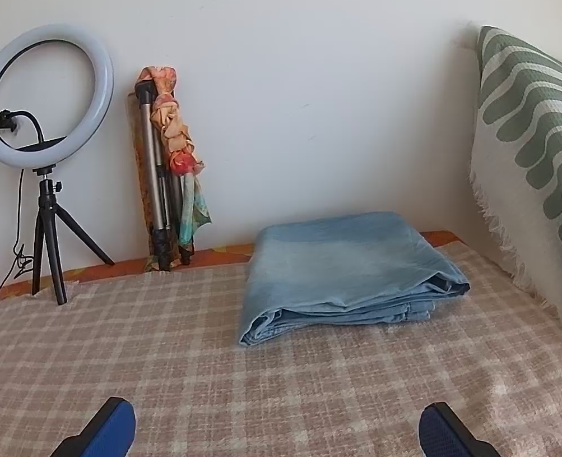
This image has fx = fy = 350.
(1) At which pixel can you see a colourful scarf, and how far away, in centimeters?
Solution: (181, 158), 48.5 centimeters
(2) For the log: distance between the folded tripod @ (159, 180) and the point at (375, 206)? Tell me briefly.
Solution: approx 37.0 centimeters
(3) Any pants in view?
Solution: yes
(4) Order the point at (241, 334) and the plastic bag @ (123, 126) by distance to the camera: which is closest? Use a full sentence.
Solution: I can't answer that: there isn't a plastic bag in the photo.
(5) Find the depth of the point at (281, 215). Tell me briefly.
Solution: About 60.4 centimeters from the camera.
(6) At what distance from the camera does the point at (199, 91) appear? Tell me briefly.
Solution: Around 51.9 centimeters.
